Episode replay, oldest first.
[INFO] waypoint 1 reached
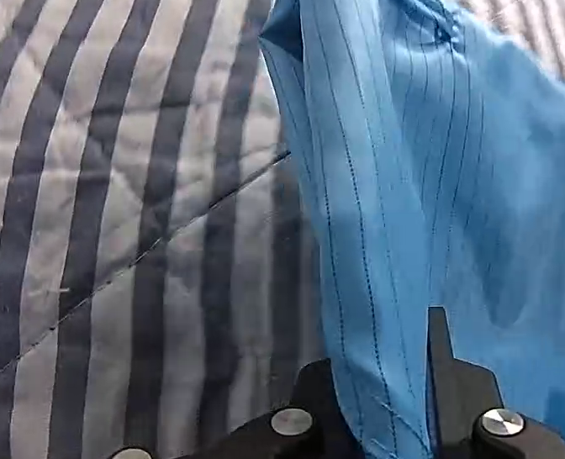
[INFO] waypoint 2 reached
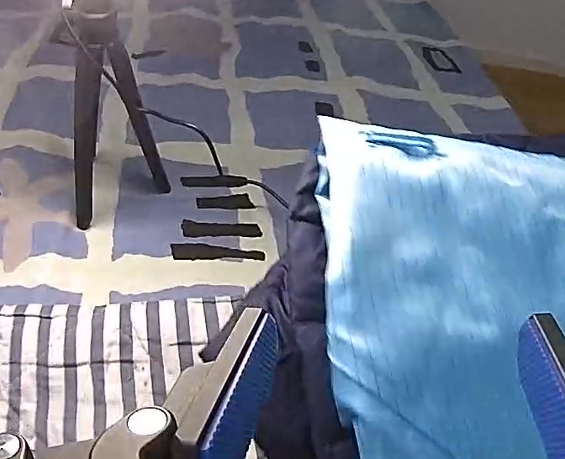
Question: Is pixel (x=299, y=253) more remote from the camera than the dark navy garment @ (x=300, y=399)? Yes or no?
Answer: yes

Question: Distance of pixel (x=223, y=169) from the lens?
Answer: The distance between the camera and pixel (x=223, y=169) comes out to 506 mm.

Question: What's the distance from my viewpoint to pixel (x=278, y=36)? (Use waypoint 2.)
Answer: Looking through the camera, pixel (x=278, y=36) is about 707 mm away.

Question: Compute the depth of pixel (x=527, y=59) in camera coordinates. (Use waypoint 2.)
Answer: Seen from the camera, pixel (x=527, y=59) lies at a depth of 1521 mm.

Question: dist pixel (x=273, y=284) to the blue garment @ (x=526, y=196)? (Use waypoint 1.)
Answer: The real-world distance between pixel (x=273, y=284) and the blue garment @ (x=526, y=196) is approximately 86 mm.

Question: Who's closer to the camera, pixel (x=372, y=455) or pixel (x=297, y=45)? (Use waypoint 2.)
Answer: Of pixel (x=372, y=455) and pixel (x=297, y=45), nearest the camera position is pixel (x=372, y=455).

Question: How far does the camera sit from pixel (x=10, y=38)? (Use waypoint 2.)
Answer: From where the picture was taken, pixel (x=10, y=38) is about 640 mm away.

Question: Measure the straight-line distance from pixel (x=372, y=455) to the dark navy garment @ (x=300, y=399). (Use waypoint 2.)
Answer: Measured point to point, pixel (x=372, y=455) and the dark navy garment @ (x=300, y=399) are 46 mm apart.

